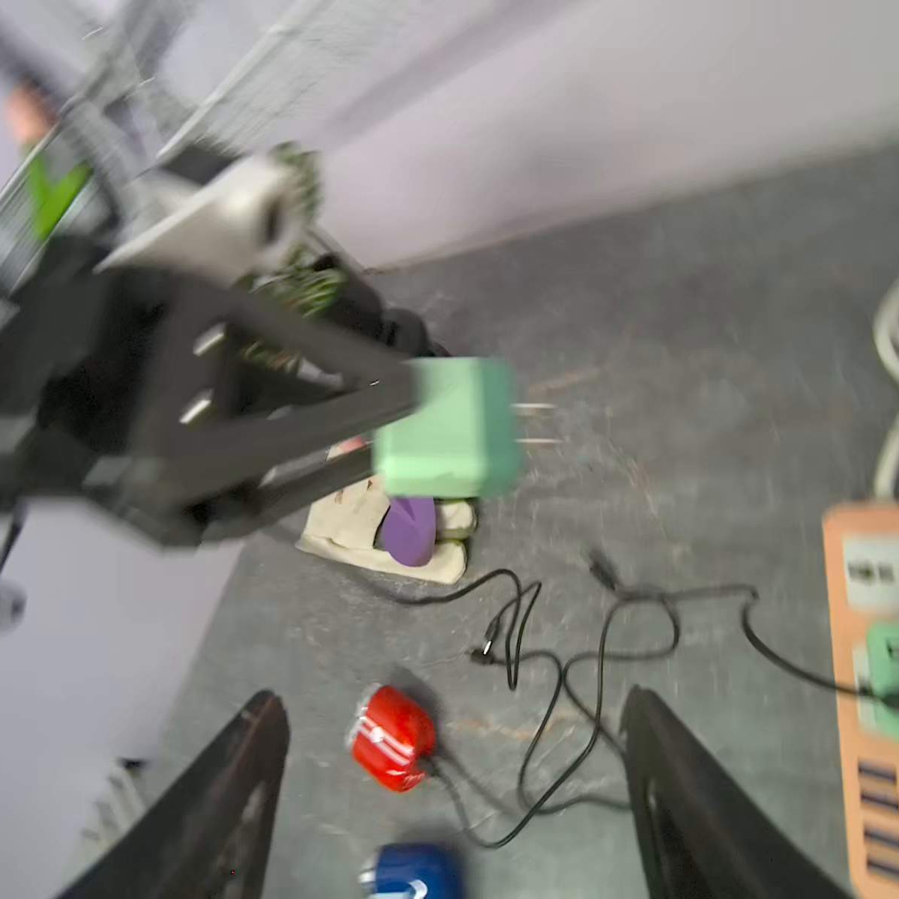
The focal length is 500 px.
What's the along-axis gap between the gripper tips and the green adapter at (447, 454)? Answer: about 6.7 cm
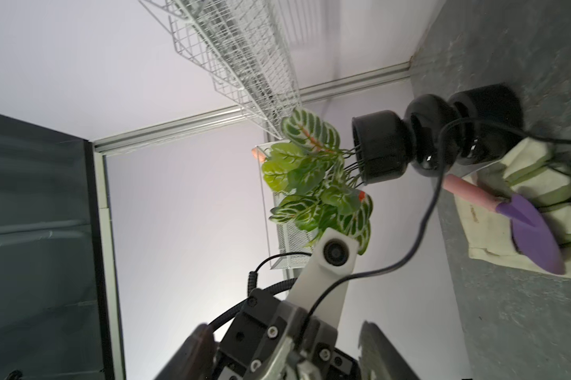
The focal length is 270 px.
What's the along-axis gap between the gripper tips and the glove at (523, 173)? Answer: about 21.6 cm
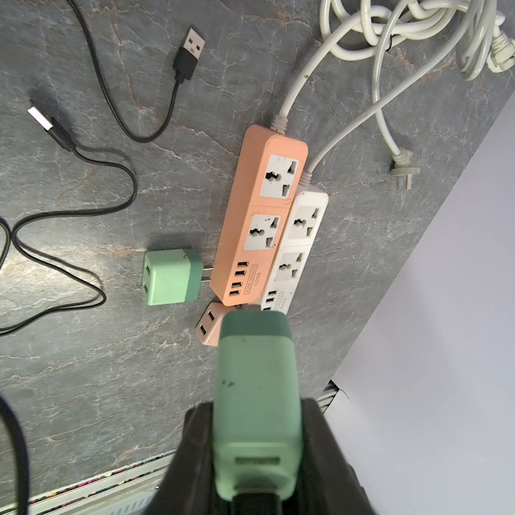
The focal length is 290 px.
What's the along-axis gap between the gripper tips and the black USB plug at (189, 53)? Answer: about 16.4 cm
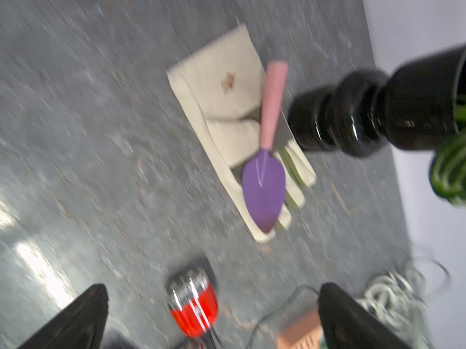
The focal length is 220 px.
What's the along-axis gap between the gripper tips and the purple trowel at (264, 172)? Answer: about 21.2 cm
